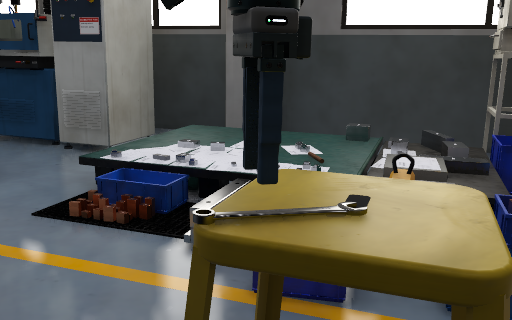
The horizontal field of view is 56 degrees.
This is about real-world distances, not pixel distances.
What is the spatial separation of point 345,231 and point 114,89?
146.25 inches

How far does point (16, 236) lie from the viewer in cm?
213.8

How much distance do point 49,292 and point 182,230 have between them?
705mm

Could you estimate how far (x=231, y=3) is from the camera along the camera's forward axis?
0.410 m

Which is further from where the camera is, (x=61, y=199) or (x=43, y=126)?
(x=43, y=126)

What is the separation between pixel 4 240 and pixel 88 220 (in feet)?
1.218

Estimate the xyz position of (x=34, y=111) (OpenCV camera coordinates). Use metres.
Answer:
(-1.909, -0.418, 4.172)

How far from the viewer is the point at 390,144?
3.402 metres

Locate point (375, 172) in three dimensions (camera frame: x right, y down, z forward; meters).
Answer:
(0.660, 0.069, 2.673)

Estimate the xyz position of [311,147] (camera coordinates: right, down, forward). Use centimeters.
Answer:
(37.4, -8.4, 326.1)

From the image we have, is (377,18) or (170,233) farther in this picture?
(377,18)

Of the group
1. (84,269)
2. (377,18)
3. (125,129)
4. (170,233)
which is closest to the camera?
(84,269)

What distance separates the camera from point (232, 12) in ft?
1.370

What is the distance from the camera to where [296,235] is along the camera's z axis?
41.7 cm

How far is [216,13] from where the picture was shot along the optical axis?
4.922 m

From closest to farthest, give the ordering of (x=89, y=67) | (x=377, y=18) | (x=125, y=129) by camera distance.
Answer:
(x=89, y=67)
(x=125, y=129)
(x=377, y=18)

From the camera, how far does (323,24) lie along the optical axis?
177.56 inches

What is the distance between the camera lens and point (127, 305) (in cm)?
157.1

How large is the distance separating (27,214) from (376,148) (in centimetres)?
214.1

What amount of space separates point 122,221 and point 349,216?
6.459 ft

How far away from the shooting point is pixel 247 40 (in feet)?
1.336

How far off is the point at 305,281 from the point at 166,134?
7.567 feet

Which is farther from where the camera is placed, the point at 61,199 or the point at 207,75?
the point at 207,75
